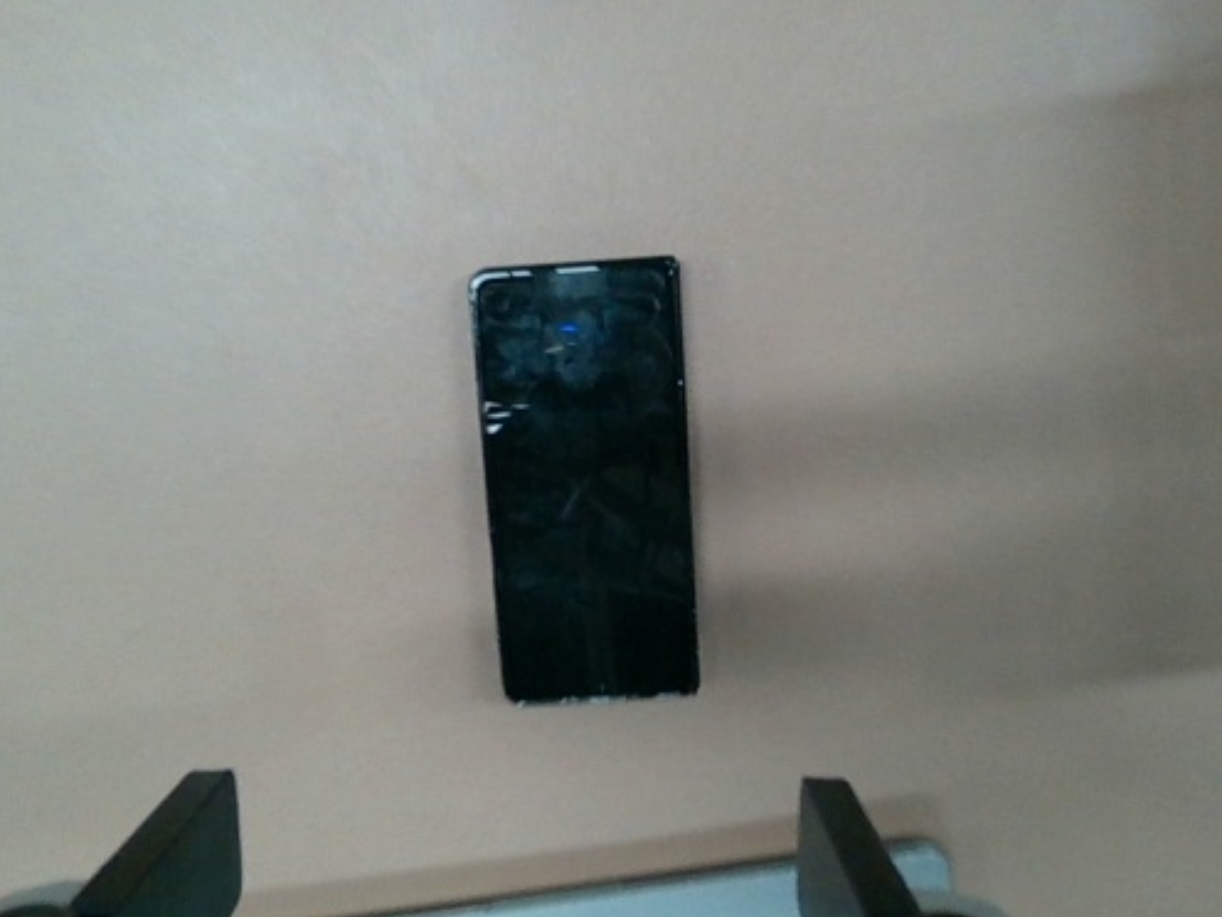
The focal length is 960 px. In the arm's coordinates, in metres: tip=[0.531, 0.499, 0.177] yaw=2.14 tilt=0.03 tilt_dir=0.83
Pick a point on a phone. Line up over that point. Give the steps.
Phone: pixel (575, 338)
Going straight down, the gripper lands at: (550, 550)
Gap right in the image ≈ 0.010 m
Gap up in the image ≈ 0.075 m
Image right, in the arm's axes = (cos(yaw), sin(yaw)) = (cos(2.14), sin(2.14)) = (-0.539, 0.842)
Image up, in the arm's axes = (-sin(yaw), cos(yaw)) = (-0.842, -0.539)
Move = gap right · image right + gap up · image up = 0.010 · (-0.539, 0.842) + 0.075 · (-0.842, -0.539) = (-0.069, -0.032) m
New position = tip + move = (0.531, 0.499) + (-0.069, -0.032) = (0.462, 0.467) m
Length of the move = √((-0.069)² + (-0.032)²) = 0.076 m
Lined up to begin with (within 0.02 m)? 0.076 ≥ 0.02, so no
